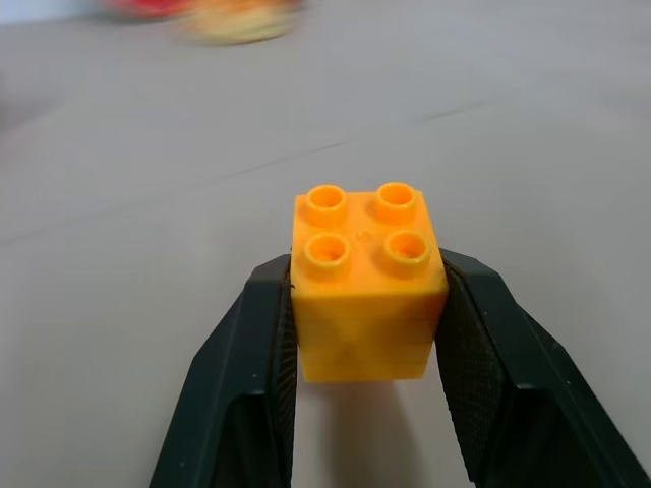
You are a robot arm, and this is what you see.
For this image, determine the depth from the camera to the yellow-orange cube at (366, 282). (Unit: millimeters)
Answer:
It's roughly 78 mm from the lens.
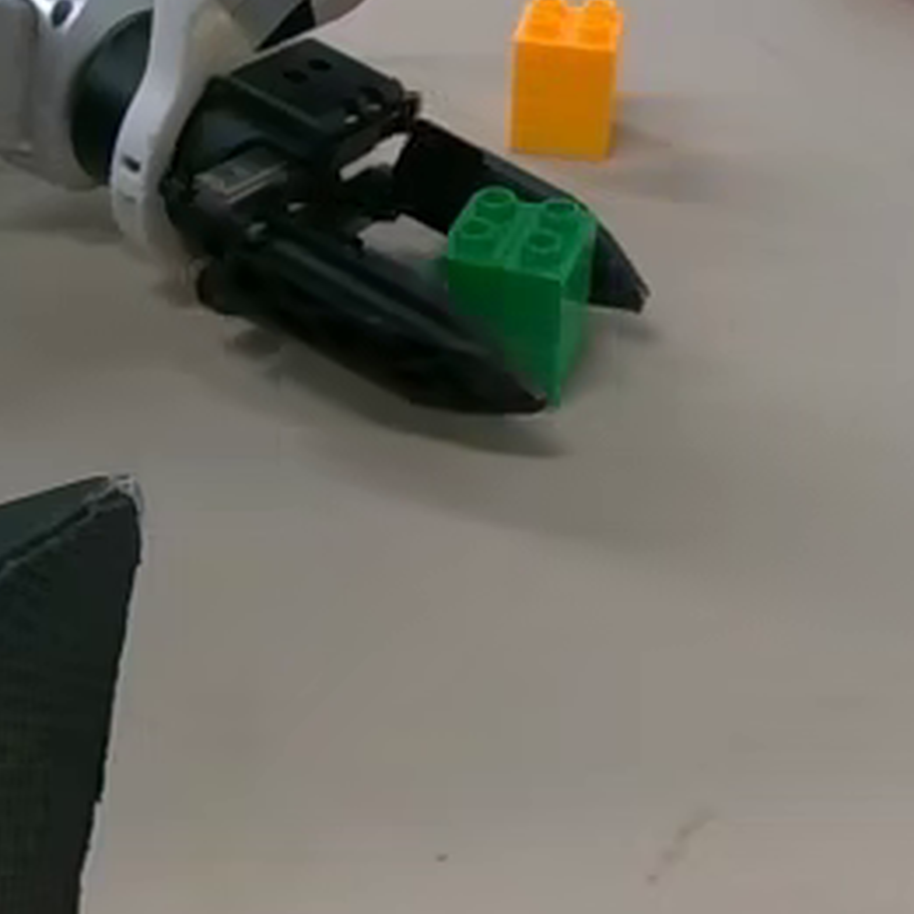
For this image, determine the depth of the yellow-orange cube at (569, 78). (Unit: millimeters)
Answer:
It's roughly 404 mm from the lens.
